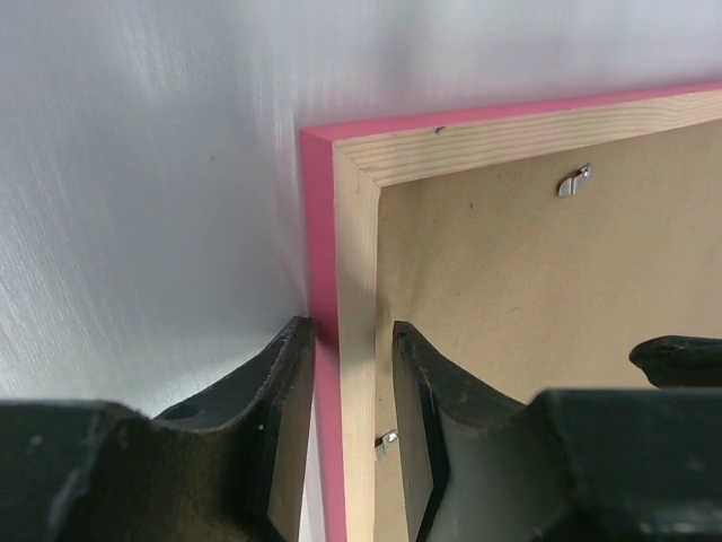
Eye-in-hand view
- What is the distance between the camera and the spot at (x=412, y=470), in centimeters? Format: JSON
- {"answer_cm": 9.3}
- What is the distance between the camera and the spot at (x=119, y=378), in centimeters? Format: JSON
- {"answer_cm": 11.7}
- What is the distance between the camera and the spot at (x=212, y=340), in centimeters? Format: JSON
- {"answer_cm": 12.8}
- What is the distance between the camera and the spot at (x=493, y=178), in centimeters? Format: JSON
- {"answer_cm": 15.7}
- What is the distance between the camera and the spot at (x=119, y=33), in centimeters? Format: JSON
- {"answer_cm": 8.8}
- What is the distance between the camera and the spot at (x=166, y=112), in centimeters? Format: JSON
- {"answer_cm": 9.8}
